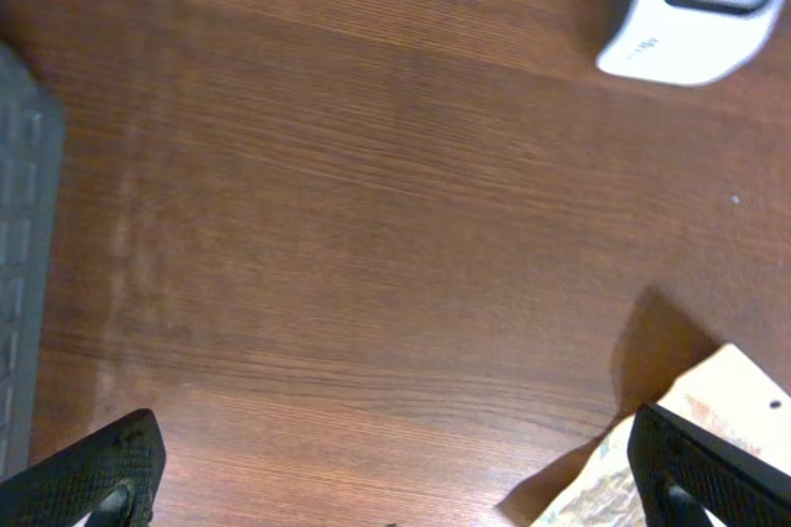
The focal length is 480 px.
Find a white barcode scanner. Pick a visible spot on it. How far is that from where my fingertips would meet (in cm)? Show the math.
Where the fingertips would meet: at (396, 432), depth ≈ 9.5 cm
White barcode scanner: at (683, 41), depth ≈ 30.1 cm
Ahead = object depth − fingertip depth = 30.1 − 9.5 = 20.6 cm
Right of the fingertips ≈ 18.1 cm
Down from the fingertips ≈ -17.6 cm
Total distance = √(ahead² + right² + down²) = √(20.6² + 18.1² + (-17.6)²) = 32.6 cm
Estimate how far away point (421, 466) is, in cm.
37.5
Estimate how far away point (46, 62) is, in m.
0.33
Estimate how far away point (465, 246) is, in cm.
36.0
